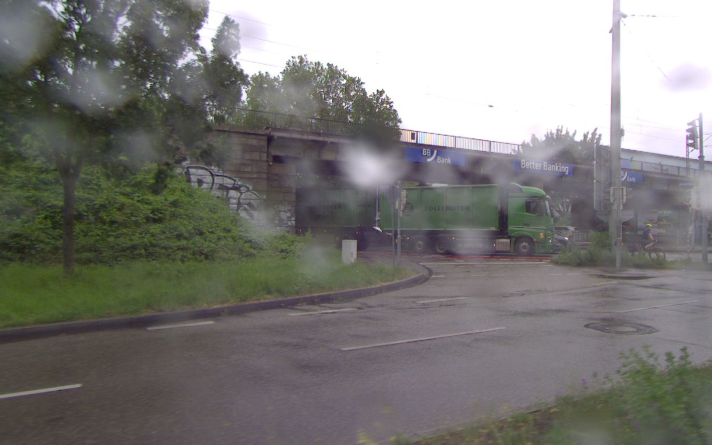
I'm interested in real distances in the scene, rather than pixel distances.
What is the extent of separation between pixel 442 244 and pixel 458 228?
1280 mm

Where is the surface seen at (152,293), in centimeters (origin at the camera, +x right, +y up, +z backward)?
(-389, -130, -964)

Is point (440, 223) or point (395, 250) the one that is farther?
point (440, 223)

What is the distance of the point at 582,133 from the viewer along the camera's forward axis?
6634 centimetres

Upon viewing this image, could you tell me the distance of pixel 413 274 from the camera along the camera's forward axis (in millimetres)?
15947

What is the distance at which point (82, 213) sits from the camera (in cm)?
1637

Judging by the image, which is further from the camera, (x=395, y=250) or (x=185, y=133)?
(x=395, y=250)

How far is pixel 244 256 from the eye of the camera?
52.7 feet

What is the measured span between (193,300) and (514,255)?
20069mm

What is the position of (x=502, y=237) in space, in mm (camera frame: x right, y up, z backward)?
(8002, -775, -26399)

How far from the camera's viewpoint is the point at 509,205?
85.9 ft

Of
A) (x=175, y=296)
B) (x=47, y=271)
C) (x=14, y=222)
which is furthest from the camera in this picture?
(x=14, y=222)

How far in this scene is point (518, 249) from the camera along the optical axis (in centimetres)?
2600

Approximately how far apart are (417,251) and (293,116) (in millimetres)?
38473

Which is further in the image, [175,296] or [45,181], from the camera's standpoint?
[45,181]

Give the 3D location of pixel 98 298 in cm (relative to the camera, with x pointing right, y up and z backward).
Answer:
(-467, -133, -916)

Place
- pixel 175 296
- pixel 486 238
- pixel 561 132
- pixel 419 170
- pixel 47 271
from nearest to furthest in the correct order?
pixel 175 296 < pixel 47 271 < pixel 486 238 < pixel 419 170 < pixel 561 132

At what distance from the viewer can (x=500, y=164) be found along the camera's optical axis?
3687 centimetres

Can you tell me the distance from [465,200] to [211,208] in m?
13.8

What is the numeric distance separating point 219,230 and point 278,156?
47.3 ft

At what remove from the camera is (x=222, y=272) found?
1317cm

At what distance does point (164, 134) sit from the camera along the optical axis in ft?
43.4

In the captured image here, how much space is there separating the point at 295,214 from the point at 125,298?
23.2 metres
